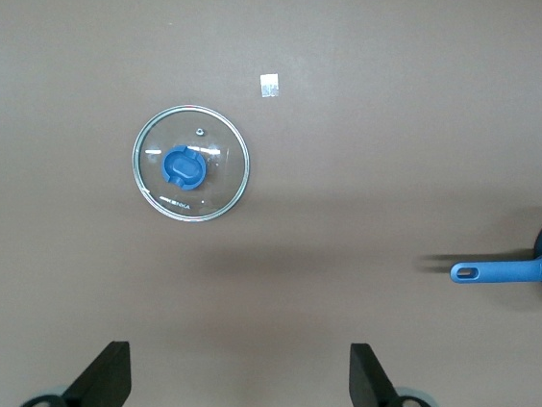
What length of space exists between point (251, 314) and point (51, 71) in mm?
467

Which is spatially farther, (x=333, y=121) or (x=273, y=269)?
(x=273, y=269)

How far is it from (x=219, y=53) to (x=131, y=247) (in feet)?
1.048

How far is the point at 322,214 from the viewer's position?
569 mm

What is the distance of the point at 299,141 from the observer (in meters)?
0.547

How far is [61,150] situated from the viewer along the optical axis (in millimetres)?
544

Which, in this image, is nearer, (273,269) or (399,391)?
(273,269)

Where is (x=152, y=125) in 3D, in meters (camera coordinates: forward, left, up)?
(0.536, 0.172, 0.112)

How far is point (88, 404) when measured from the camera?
0.114 metres

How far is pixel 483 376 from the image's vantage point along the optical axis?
63.0cm

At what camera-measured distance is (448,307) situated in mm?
604

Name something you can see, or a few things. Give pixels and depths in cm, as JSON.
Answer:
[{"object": "lid", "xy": [190, 164], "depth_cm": 49.9}, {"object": "small pale tag", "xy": [268, 85], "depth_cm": 53.0}]

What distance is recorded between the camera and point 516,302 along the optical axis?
60.4 cm

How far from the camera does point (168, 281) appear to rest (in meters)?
0.588

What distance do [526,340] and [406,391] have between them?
21.5cm

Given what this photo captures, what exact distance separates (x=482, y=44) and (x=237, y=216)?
0.425 m

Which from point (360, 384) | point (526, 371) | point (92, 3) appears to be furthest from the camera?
point (526, 371)

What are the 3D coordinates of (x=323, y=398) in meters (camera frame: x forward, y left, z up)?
(0.635, -0.090, -0.336)
